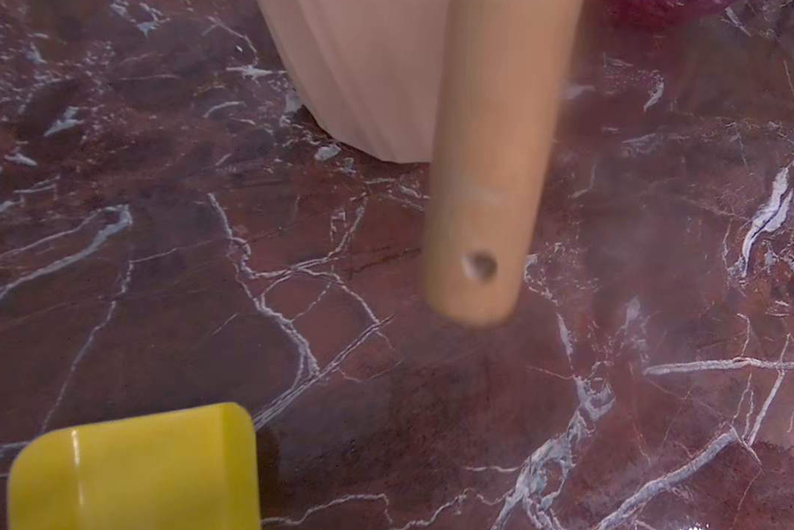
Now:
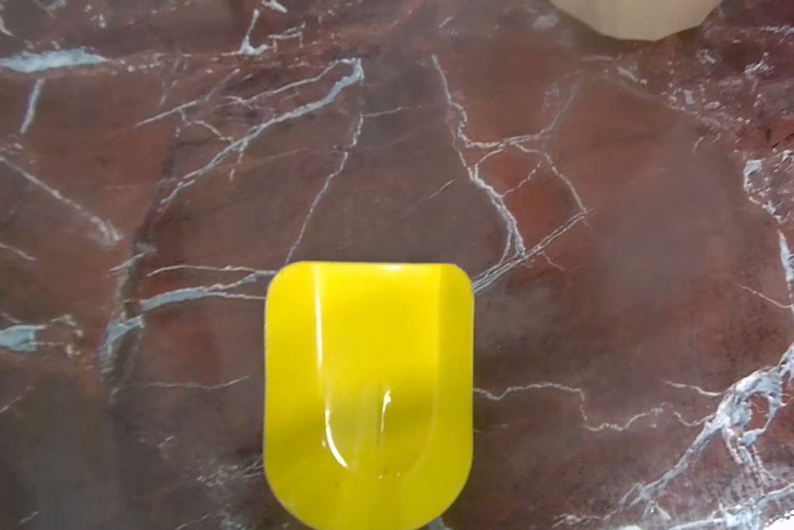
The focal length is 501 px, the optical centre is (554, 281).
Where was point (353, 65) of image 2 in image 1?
[119, 211]
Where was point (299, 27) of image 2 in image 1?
[53, 179]
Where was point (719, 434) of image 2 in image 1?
[520, 505]
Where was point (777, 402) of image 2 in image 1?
[569, 464]
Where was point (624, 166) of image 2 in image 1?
[413, 276]
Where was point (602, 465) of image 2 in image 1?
out of view
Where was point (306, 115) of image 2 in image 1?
[64, 269]
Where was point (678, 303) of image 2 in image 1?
[472, 393]
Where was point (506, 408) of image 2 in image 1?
out of view
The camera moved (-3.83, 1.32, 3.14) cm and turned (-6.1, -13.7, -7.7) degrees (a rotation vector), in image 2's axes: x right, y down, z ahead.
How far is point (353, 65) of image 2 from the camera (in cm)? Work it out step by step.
Match in image 1: (119, 211)
Lens distortion: small, but non-square pixels can throw off triangulation
Depth by eye ≈ 21.6 cm
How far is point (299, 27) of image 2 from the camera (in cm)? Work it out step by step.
Match in image 1: (53, 179)
Lens distortion: small, but non-square pixels can throw off triangulation
Depth by eye ≈ 21.7 cm
